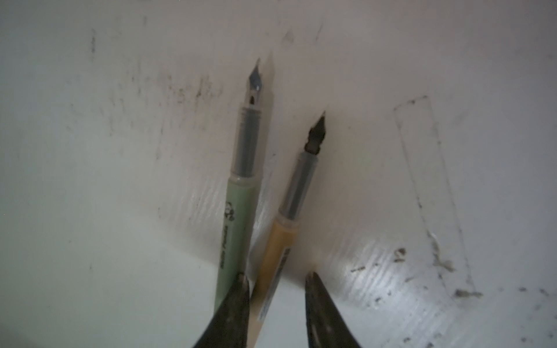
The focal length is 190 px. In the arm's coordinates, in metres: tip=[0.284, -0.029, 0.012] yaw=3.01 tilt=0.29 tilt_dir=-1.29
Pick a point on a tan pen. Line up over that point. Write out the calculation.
Tan pen: at (282, 238)
Going straight down, the gripper lands at: (277, 283)
Gap right in the image ~ 0.003 m
Gap up in the image ~ 0.025 m
Image right, in the arm's axes = (cos(yaw), sin(yaw)) = (cos(3.01), sin(3.01)) = (-0.991, 0.131)
Image up, in the arm's axes = (-sin(yaw), cos(yaw)) = (-0.131, -0.991)
Move = gap right * image right + gap up * image up = 0.003 * (-0.991, 0.131) + 0.025 * (-0.131, -0.991) = (-0.006, -0.024) m
Goal = tip + move = (0.284, -0.029) + (-0.006, -0.024) = (0.278, -0.053) m
Distance to move = sqrt((-0.006)**2 + (-0.024)**2) = 0.025 m
Lined up to begin with (within 0.02 m)? 0.025 >= 0.02, so no
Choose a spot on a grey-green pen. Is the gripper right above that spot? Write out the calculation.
Grey-green pen: at (241, 192)
Going straight down, the gripper lands at: (277, 283)
Gap right in the image ~ -0.015 m
Gap up in the image ~ 0.044 m
Image right, in the arm's axes = (cos(yaw), sin(yaw)) = (cos(3.01), sin(3.01)) = (-0.991, 0.131)
Image up, in the arm's axes = (-sin(yaw), cos(yaw)) = (-0.131, -0.991)
Move = gap right * image right + gap up * image up = -0.015 * (-0.991, 0.131) + 0.044 * (-0.131, -0.991) = (0.009, -0.046) m
Goal = tip + move = (0.284, -0.029) + (0.009, -0.046) = (0.293, -0.075) m
Distance to move = sqrt(0.009**2 + (-0.046)**2) = 0.047 m
Lined up (within 0.02 m)? 0.047 >= 0.02, so no
